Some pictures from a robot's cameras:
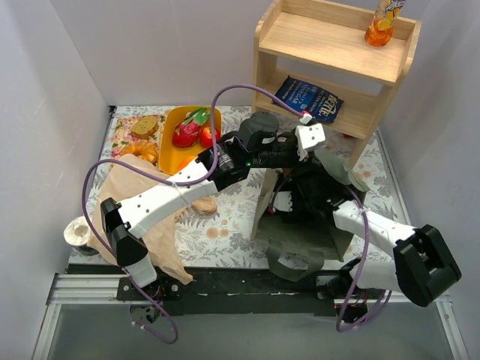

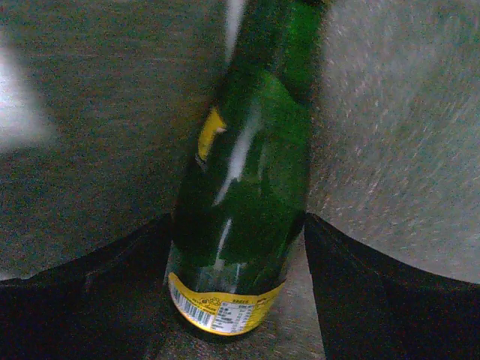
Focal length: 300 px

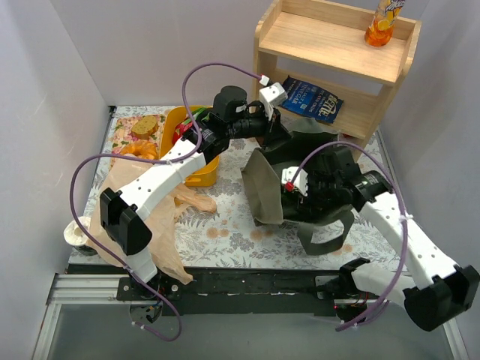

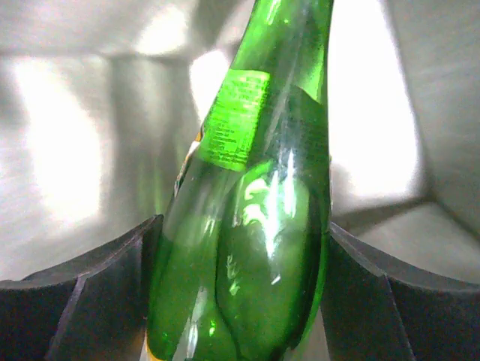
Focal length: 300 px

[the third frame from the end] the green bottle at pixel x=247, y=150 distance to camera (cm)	11.7
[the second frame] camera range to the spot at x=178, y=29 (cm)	12.6
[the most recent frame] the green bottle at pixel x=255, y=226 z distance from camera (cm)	9.0
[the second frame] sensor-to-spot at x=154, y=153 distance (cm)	14.5
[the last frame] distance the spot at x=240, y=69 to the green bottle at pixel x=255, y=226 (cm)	5.0
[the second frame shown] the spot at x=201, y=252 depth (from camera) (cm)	12.9
